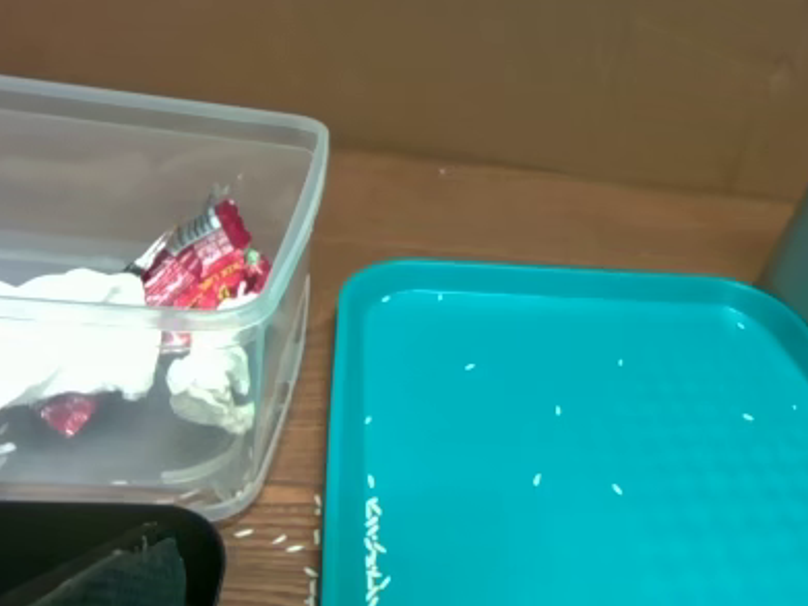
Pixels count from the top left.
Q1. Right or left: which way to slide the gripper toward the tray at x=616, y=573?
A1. right

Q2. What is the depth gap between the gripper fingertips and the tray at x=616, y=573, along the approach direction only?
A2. 136 mm

